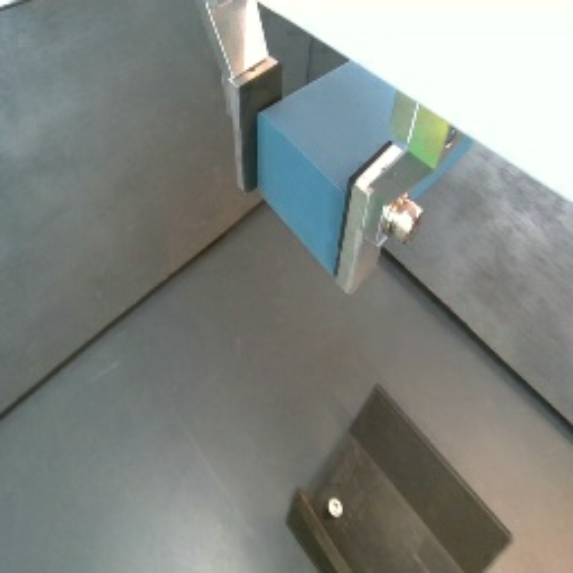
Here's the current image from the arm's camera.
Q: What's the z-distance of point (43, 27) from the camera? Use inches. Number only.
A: 11.5
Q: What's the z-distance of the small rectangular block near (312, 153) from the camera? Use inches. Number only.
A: 5.0
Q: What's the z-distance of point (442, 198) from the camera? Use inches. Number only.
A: 14.3
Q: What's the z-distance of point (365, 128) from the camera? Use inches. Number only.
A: 5.4
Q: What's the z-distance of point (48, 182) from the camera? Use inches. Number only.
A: 11.8
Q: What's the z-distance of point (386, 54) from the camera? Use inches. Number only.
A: 3.0
